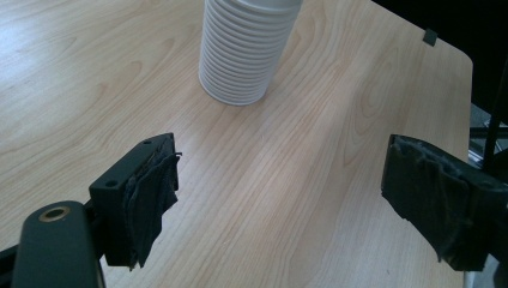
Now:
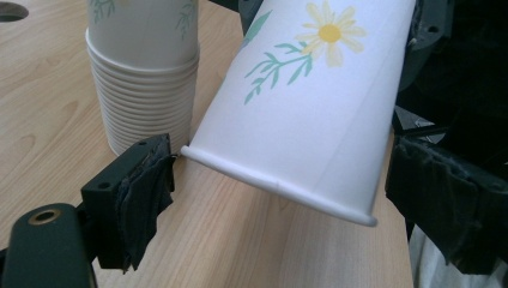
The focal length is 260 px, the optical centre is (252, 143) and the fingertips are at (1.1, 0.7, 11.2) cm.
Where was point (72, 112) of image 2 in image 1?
[169, 47]
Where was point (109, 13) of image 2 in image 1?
out of view
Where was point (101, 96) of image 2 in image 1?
[206, 27]
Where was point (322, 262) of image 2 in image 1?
[377, 218]
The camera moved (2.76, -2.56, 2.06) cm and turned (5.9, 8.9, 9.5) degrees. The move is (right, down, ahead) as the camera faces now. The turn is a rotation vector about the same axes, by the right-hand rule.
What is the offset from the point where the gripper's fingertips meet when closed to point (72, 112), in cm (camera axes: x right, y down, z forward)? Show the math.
In image 1: (169, 47)
Lens distortion: small
With the camera's turn undone = (169, 47) rotated by (-5.9, -8.9, -9.5) degrees = (112, 90)
Parallax in x = 112 - 72 = 40 px
Pixels from centre = 112 - 252 = -140 px
Depth = (focal length * move right - pixels from centre * move ahead) / parallax = (260 * 2.76 - (-140) * 2.06) / 40 = (717.6 - (-288.4)) / 40 = 1006 / 40 = 25.1 cm
Right of the camera ≈ -17.5 cm
Down from the camera ≈ -3.1 cm
Offset = (right, down, depth) - fingertips = (-17.5, -3.1, 25.1) - (1.1, 0.7, 11.2) = (-18.6, -3.8, 13.9) cm
Would closing now pinch that exact spot? no
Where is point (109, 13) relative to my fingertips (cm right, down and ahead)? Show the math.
In image 1: out of view, so can't triangulate
Depth by eye ≈ 13.5 cm
Right of the camera = (x - centre x) * depth / focal length = (109 - 252) * 13.5 / 260 = -7.4 cm
Down from the camera = (y - centre y) * depth / focal length = (13 - 143) * 13.5 / 260 = -6.8 cm
Offset = (right, down, depth) - fingertips = (-7.4, -6.8, 13.5) - (1.1, 0.7, 11.2) = (-8.5, -7.5, 2.3) cm
Would closing now pinch that exact spot? no
